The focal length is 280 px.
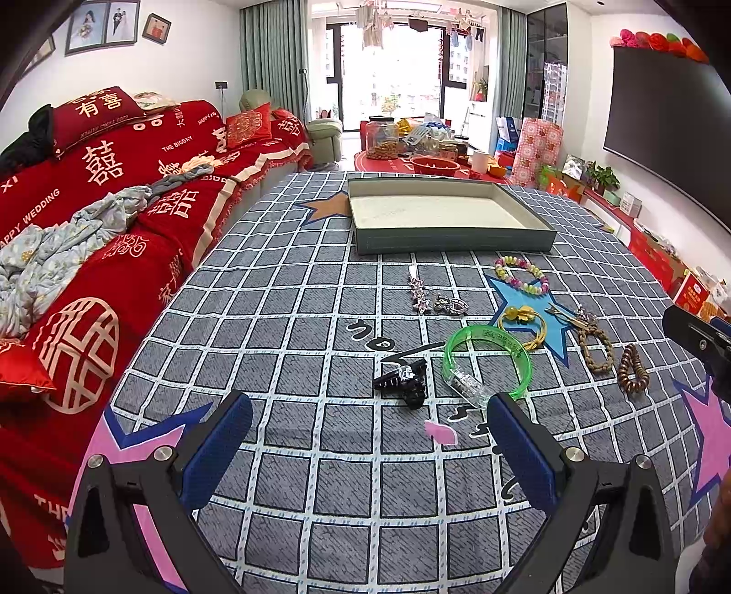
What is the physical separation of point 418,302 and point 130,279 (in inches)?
30.80

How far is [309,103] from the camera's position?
8.685 ft

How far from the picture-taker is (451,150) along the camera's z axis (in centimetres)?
113.2

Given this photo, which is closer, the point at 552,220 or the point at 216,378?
the point at 216,378

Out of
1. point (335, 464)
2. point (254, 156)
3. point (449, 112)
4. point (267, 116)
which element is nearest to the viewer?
point (335, 464)

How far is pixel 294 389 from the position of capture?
0.655 ft

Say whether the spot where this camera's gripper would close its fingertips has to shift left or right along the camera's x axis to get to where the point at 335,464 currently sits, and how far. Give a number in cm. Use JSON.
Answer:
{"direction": "left", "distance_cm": 2.1}

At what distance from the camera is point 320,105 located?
3542mm

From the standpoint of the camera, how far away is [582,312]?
10.07 inches

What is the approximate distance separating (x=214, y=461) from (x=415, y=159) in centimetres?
107.3

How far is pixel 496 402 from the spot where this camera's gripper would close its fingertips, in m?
0.06

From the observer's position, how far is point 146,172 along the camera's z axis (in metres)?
1.02

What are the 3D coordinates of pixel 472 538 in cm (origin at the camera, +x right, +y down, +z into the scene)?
(6.0, 13.1, 11.7)

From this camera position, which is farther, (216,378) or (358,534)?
(216,378)

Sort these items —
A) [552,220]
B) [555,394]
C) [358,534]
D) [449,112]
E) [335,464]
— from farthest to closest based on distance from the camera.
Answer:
[449,112] → [552,220] → [555,394] → [335,464] → [358,534]

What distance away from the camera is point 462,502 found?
5.32 inches

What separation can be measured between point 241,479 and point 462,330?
20.3 cm

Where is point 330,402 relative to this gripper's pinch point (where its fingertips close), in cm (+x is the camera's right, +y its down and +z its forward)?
(-2.7, 2.9, 6.1)

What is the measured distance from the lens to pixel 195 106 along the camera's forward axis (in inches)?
55.04

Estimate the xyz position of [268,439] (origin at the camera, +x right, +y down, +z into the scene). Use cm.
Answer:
(-6.8, 8.5, 16.9)

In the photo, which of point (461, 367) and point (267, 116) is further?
point (267, 116)

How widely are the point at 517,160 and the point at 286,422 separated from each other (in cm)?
289.8

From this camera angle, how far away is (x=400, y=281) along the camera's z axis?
29.3 centimetres

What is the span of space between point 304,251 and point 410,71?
4901mm

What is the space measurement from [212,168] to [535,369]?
1488 millimetres

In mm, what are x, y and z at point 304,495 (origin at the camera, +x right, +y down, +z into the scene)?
(-39, 110, 141)

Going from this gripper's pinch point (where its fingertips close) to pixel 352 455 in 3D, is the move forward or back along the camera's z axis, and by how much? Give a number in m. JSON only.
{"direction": "forward", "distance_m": 0.032}
